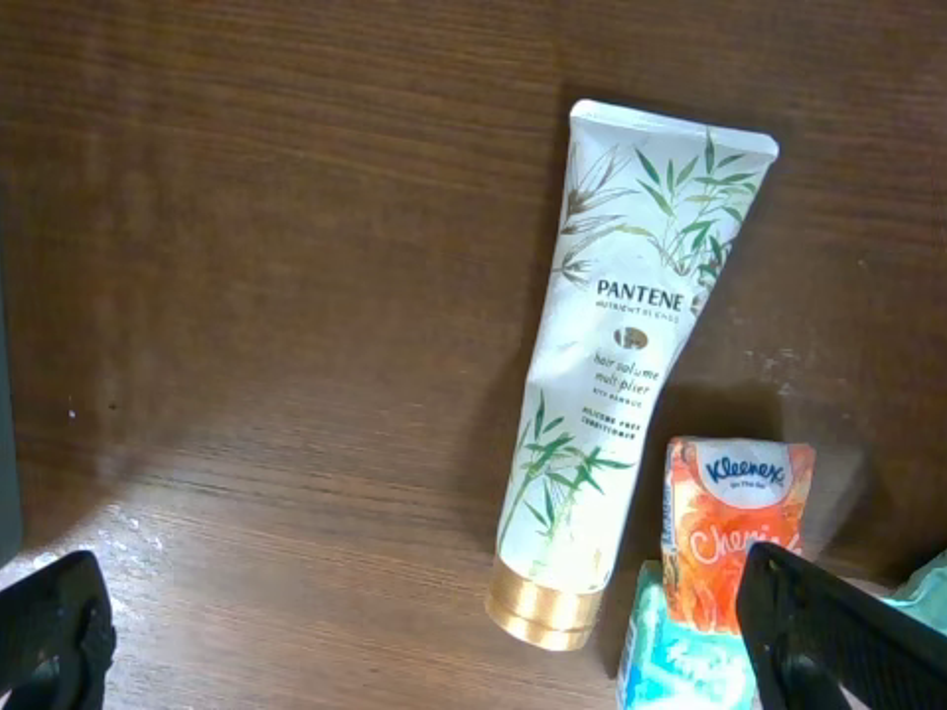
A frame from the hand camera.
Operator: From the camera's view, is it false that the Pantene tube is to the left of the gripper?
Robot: Yes.
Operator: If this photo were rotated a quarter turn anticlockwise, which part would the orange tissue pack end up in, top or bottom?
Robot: Top.
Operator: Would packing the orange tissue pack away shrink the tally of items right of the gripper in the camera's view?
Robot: Yes.
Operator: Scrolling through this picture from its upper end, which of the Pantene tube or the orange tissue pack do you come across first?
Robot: The Pantene tube.
